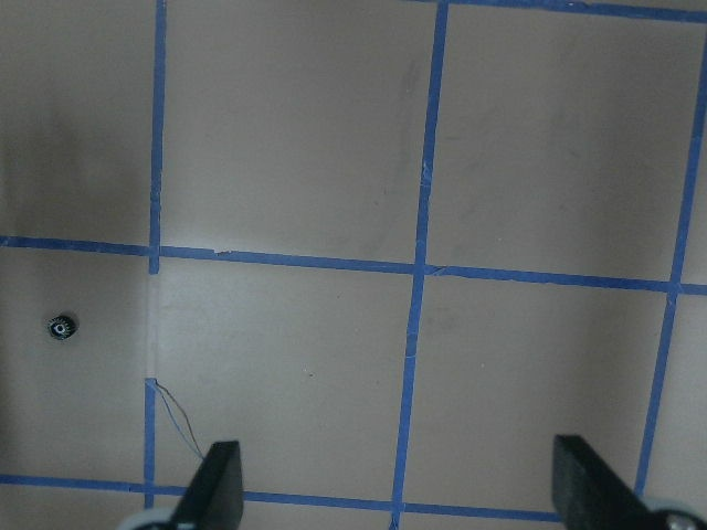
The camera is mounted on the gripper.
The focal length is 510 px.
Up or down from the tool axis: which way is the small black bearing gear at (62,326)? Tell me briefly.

Move down.

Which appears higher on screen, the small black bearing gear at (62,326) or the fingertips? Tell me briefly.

The small black bearing gear at (62,326) is higher in the photo.

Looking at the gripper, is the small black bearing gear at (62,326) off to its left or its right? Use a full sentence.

To grasp the small black bearing gear at (62,326), the jaws have to slide left.

